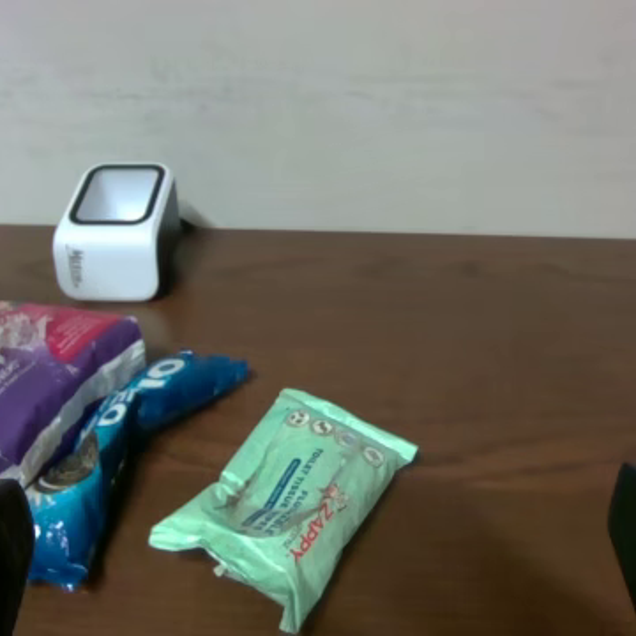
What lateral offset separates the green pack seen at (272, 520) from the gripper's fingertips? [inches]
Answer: left by 0.7
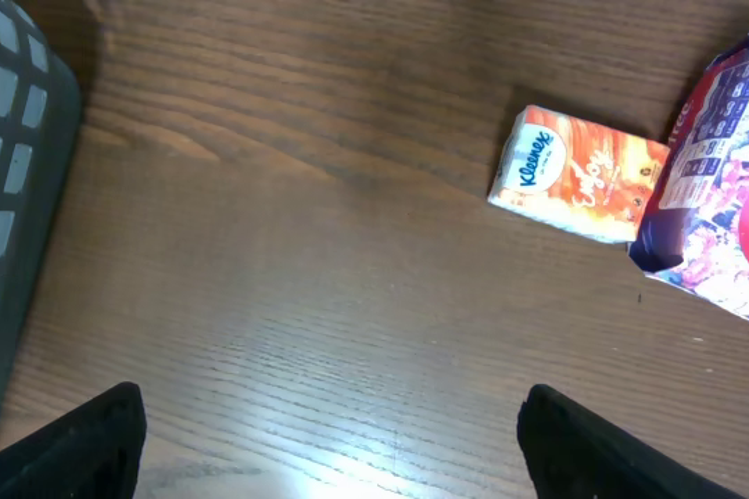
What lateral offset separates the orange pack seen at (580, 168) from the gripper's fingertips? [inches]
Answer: right by 5.1
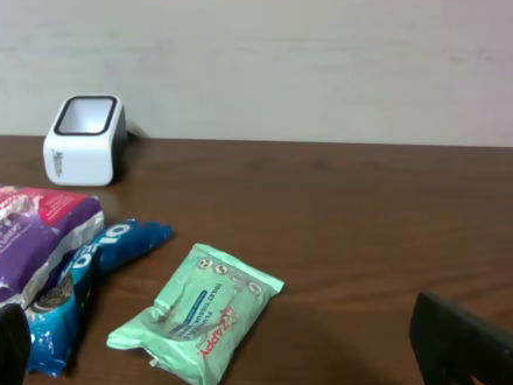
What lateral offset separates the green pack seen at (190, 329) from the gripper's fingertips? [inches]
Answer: left by 0.6
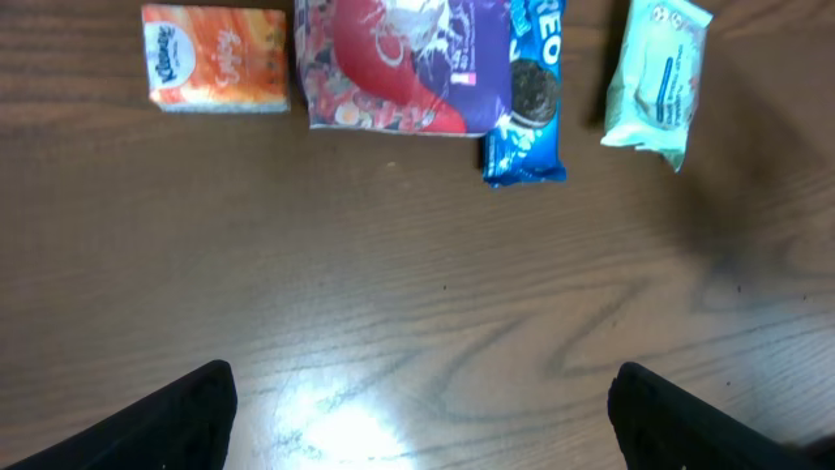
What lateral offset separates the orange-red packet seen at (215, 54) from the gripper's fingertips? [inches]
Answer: left by 4.4
